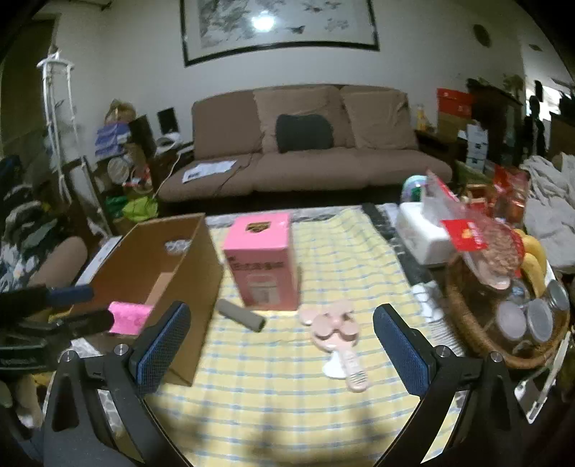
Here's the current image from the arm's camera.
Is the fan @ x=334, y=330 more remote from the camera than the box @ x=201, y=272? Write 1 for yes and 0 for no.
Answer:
0
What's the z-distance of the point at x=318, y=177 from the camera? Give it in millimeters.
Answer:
1096 millimeters
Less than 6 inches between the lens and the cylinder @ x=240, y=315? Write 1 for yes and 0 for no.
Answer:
0
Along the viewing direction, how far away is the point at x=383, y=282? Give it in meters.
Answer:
0.412 meters
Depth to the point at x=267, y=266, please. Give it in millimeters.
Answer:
329 millimeters
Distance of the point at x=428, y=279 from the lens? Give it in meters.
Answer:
0.397 meters
